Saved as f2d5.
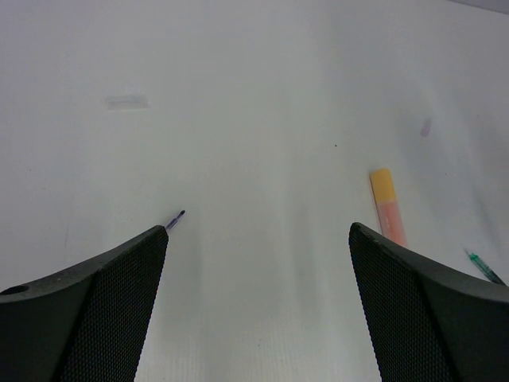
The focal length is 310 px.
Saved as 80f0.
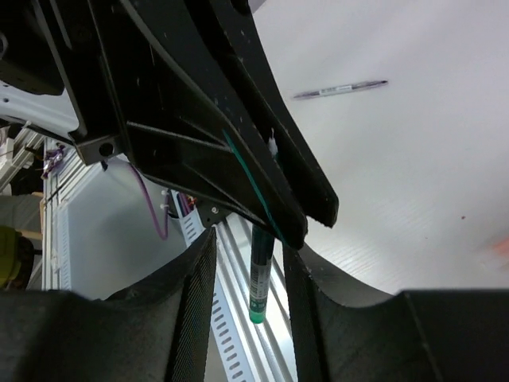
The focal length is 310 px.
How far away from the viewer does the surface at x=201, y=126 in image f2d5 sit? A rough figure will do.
approximately 359 mm
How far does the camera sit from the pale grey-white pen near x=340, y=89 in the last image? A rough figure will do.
approximately 446 mm
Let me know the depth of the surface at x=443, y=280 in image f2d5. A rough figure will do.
approximately 81 mm
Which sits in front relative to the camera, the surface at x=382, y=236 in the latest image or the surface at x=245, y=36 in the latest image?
the surface at x=245, y=36 in the latest image
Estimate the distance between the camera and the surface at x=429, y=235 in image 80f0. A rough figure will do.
approximately 324 mm
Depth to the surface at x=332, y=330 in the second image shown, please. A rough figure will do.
approximately 56 mm
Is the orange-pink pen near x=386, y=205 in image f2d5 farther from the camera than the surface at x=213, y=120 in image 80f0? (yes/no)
yes
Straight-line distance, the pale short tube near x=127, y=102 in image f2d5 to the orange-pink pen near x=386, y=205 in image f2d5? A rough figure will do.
approximately 321 mm
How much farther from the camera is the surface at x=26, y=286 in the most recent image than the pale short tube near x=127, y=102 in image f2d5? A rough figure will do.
913 mm
